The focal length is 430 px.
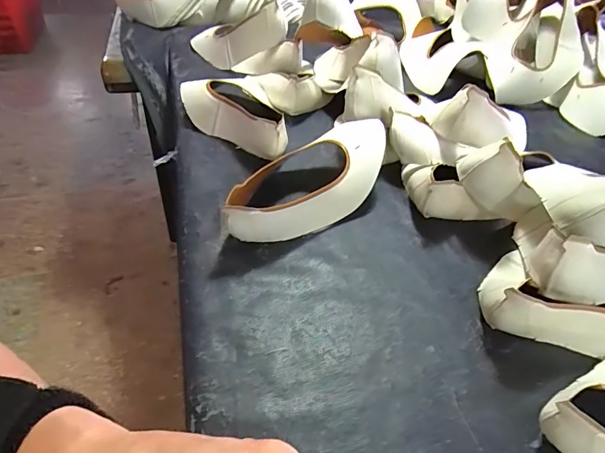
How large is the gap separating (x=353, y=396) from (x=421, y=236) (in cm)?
22.8

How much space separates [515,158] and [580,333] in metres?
0.191

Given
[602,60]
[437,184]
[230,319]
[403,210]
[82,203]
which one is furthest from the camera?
[82,203]

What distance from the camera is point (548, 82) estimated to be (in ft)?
2.449

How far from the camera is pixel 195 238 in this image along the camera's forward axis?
19.81 inches

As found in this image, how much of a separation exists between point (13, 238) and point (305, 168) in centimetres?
129.3

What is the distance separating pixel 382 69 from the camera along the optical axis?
25.71 inches

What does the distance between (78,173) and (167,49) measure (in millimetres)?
1060

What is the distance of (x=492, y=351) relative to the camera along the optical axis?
0.421 meters

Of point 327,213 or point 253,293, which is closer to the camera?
point 253,293

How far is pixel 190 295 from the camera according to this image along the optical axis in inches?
17.64

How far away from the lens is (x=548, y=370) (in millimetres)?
408

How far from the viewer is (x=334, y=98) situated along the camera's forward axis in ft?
2.437

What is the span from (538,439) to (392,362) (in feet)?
0.436

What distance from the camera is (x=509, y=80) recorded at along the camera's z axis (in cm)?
75.3

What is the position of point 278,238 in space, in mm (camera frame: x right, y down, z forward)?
(-29, 14, 509)

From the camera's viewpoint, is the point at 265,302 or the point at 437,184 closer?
the point at 265,302

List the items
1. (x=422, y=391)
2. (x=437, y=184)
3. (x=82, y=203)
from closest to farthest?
(x=422, y=391) < (x=437, y=184) < (x=82, y=203)

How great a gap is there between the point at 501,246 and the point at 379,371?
0.790 feet

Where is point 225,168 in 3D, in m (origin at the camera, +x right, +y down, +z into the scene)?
(-0.109, -0.081, 0.601)

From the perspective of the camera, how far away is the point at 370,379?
0.394 meters

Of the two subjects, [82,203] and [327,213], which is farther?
[82,203]

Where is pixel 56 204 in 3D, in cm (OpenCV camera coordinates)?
(-90.4, -7.9, 156.2)
